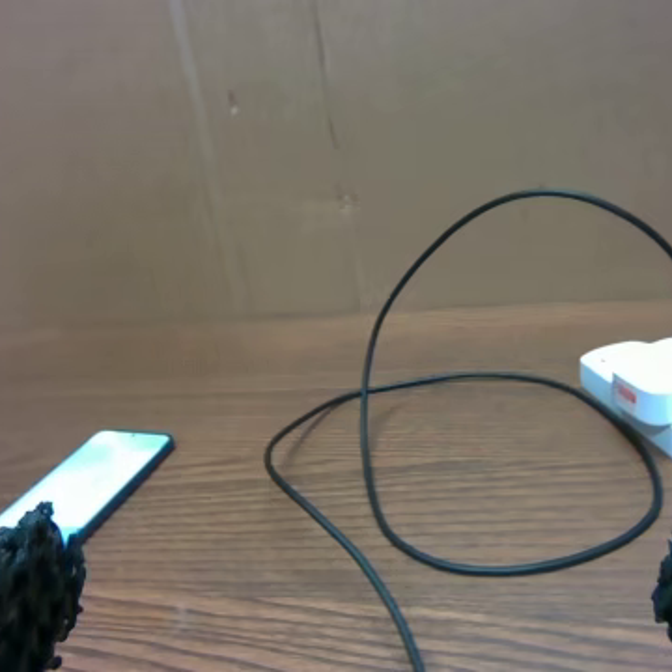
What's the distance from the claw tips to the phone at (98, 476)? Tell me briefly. 40.2 centimetres in a straight line.
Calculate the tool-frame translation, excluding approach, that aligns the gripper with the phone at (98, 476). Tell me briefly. It's 20.8 centimetres to the left and 20.3 centimetres down.
